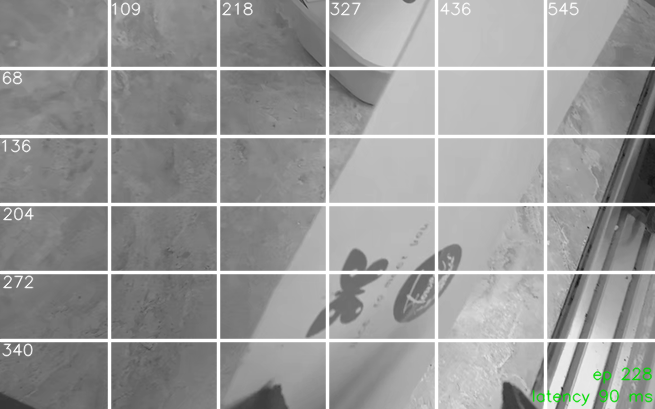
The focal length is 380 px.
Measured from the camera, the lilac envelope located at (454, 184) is 106 mm away.
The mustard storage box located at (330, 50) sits 343 mm from the camera.
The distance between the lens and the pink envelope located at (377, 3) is 351 mm.
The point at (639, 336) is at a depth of 301 mm.
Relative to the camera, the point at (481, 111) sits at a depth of 94 mm.
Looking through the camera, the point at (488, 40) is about 79 mm away.
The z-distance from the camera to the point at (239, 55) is 384 mm.
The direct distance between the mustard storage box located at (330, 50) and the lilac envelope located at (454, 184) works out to 270 mm.
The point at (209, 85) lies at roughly 370 mm from the camera.
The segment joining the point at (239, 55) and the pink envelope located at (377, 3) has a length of 143 mm.
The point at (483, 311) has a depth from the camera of 310 mm.
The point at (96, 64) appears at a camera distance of 371 mm.
